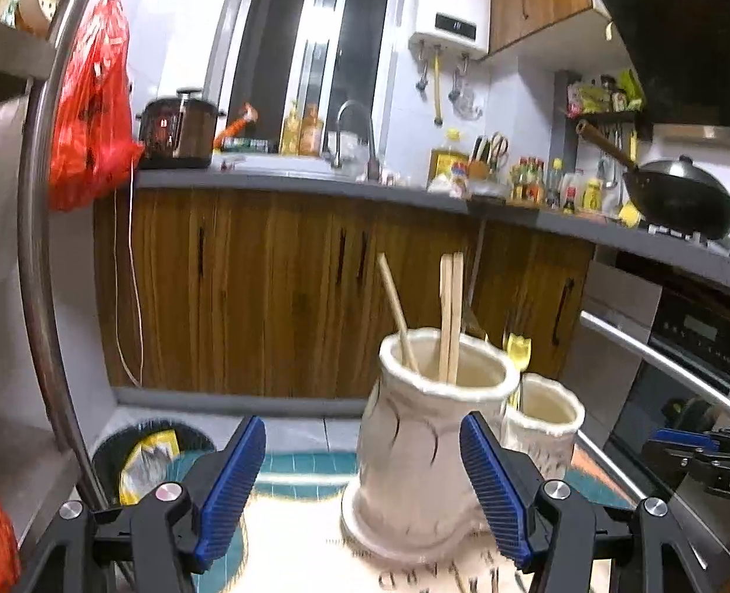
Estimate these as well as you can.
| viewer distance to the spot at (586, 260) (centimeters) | 65.9 |
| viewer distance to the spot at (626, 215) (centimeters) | 102.0 |
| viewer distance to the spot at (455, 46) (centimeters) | 132.2 |
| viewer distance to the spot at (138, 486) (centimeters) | 51.9 |
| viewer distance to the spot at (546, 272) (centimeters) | 78.8 |
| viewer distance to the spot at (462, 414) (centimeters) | 17.3 |
